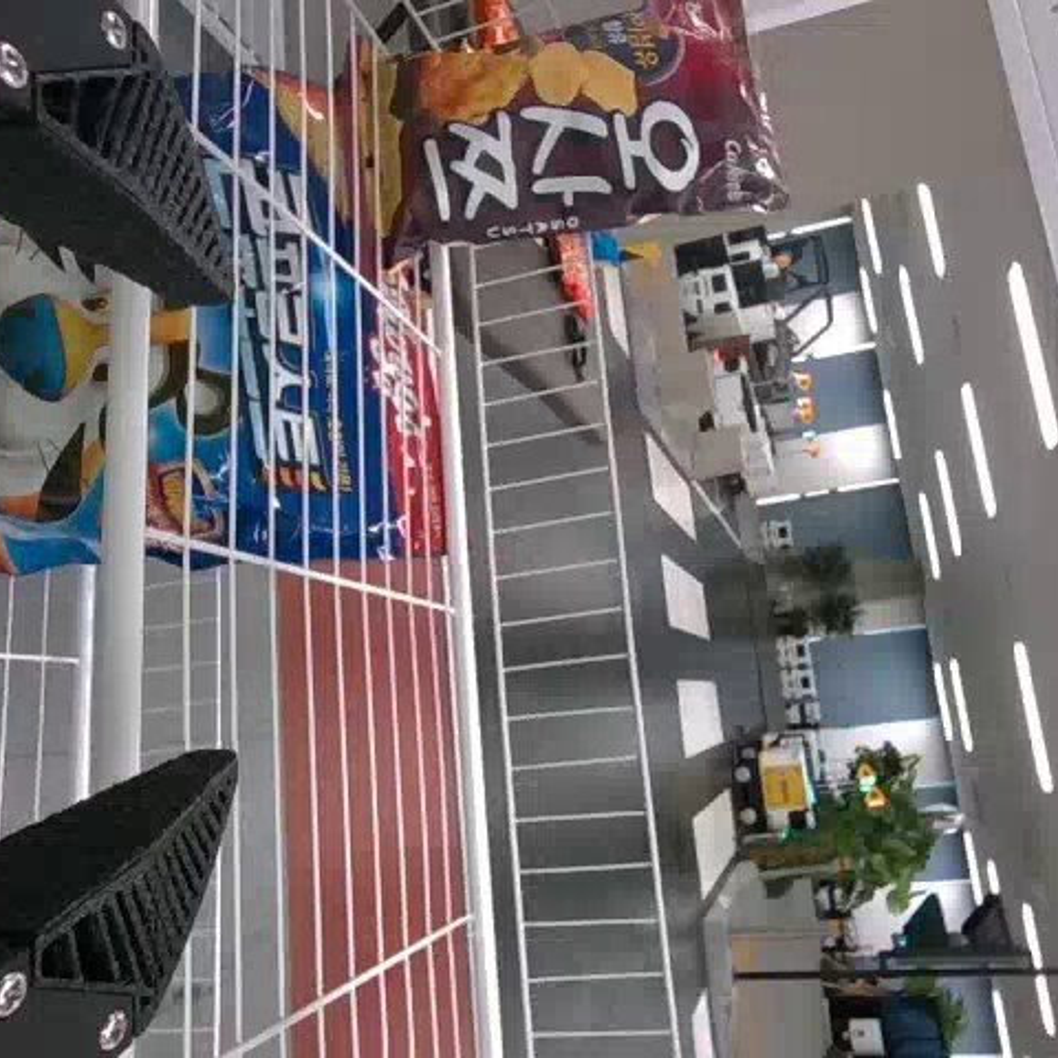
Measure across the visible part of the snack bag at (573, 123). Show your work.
Real span ≈ 22.5 cm
Edges: (372, 149), (763, 99)
Span in the image = √((763 - 372)² + (149 - 99)²) = 394 px
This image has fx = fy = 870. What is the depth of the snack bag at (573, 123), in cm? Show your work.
Distance from the camera = focal length · real span / span in the image = 870 · 22.5 / 394 = 49.7 cm
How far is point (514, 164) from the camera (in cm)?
46.5
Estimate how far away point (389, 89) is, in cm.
48.0
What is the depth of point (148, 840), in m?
0.126
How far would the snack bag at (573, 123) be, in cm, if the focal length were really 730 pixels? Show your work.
Distance from the camera = focal length · real span / span in the image = 730 · 22.5 / 394 = 41.7 cm
